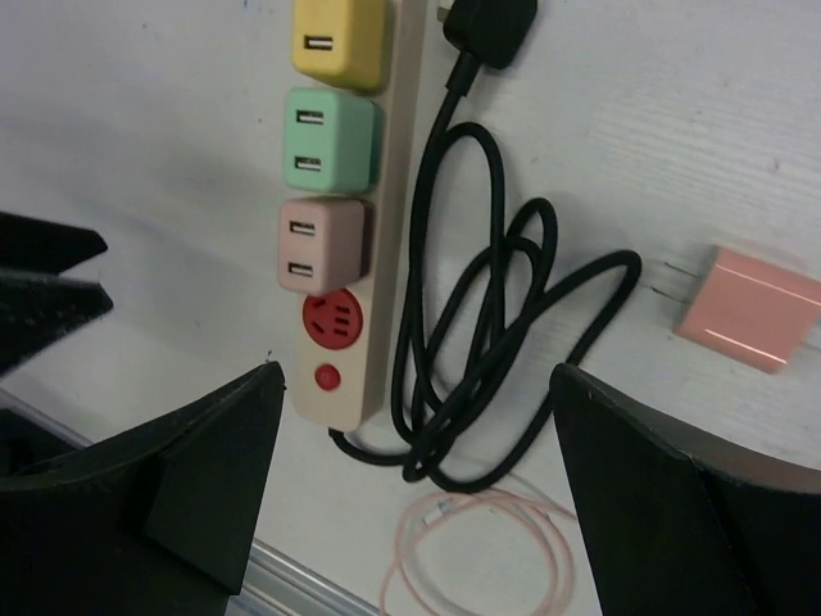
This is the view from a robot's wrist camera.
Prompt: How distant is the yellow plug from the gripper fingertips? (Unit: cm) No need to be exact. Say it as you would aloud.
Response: Thirteen centimetres.

